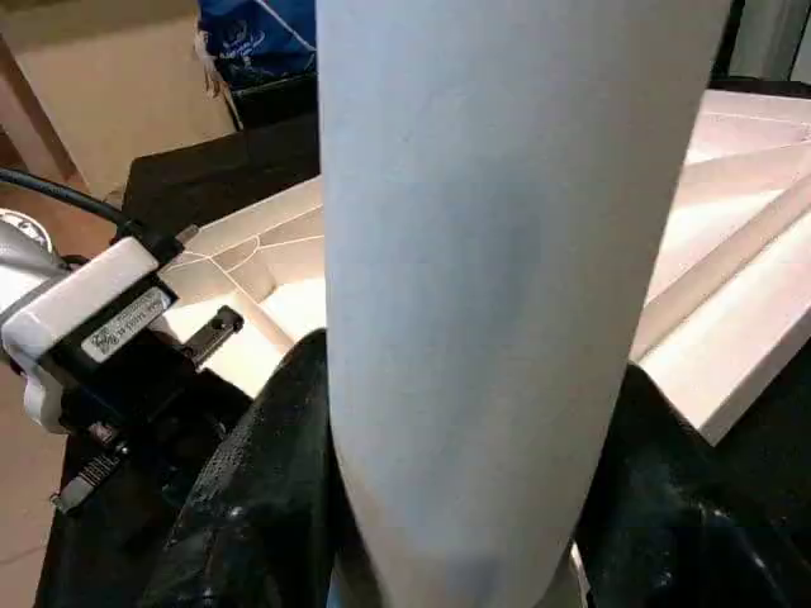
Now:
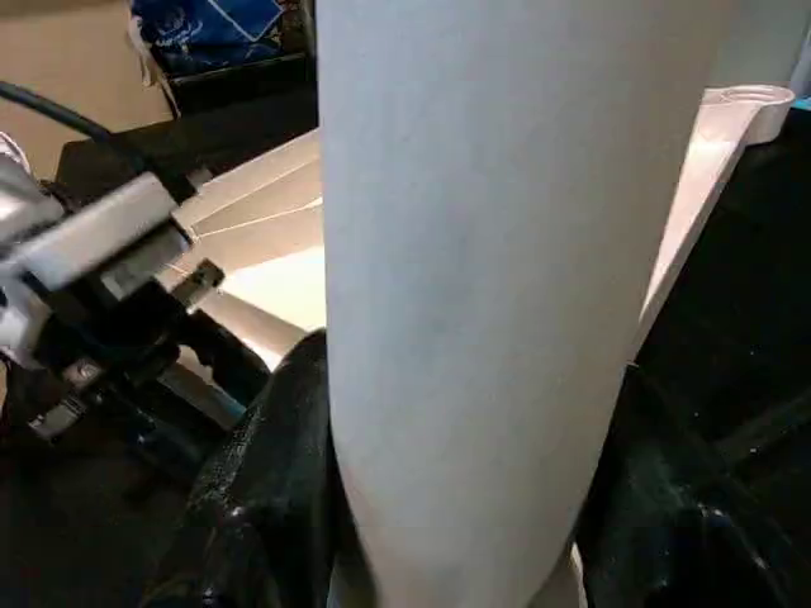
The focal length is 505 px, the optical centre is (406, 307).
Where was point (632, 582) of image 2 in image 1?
on the gripper
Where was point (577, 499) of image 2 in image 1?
on the gripper
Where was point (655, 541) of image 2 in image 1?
on the gripper
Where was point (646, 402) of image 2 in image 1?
on the gripper
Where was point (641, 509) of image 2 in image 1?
on the gripper
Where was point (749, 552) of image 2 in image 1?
on the gripper
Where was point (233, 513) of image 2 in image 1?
on the gripper
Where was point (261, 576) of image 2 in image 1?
on the gripper
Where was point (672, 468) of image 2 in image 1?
on the gripper
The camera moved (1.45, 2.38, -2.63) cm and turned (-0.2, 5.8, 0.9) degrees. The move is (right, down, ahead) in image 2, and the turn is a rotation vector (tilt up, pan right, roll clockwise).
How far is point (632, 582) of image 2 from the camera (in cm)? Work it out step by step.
Match in image 1: it moves with the camera, so can't triangulate
Depth ≈ 6.3 cm
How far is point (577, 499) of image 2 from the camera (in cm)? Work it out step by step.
Match in image 1: it moves with the camera, so can't triangulate
Depth ≈ 7.1 cm
